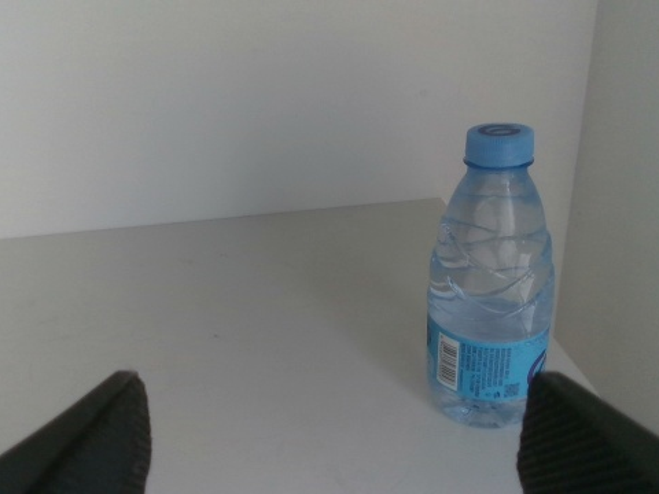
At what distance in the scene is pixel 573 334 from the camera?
0.713 metres

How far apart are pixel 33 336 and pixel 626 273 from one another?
20.58 inches

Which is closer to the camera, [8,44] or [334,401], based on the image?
[334,401]

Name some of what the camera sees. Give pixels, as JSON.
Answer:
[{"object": "blue-capped water bottle", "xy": [490, 280]}]

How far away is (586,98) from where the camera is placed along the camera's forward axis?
639 mm

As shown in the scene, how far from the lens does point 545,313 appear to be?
0.331m

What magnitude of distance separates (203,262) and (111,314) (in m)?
0.103

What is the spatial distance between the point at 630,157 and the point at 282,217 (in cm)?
33.3

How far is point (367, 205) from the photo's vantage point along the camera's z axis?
665mm

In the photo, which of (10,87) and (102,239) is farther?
(102,239)

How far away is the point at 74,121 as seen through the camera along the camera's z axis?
0.576m

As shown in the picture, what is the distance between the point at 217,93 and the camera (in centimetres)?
58.4

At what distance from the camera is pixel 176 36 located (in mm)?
554

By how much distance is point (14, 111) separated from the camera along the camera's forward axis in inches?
22.22

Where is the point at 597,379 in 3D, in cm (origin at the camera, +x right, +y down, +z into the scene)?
(28.3, 14.0, 67.2)

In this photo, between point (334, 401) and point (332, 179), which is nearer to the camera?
point (334, 401)

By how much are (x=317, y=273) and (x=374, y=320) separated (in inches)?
3.37

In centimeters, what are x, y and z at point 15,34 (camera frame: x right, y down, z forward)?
(-27.4, -18.5, 53.5)
